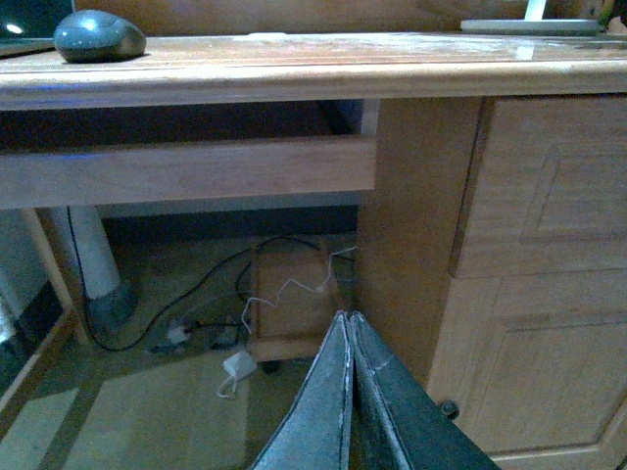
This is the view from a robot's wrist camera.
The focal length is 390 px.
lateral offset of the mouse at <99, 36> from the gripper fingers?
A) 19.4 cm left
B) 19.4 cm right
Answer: A) 19.4 cm left
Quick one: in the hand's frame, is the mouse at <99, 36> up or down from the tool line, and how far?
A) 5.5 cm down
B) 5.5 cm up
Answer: B) 5.5 cm up
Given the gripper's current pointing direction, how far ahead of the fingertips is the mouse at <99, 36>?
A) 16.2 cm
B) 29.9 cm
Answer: B) 29.9 cm
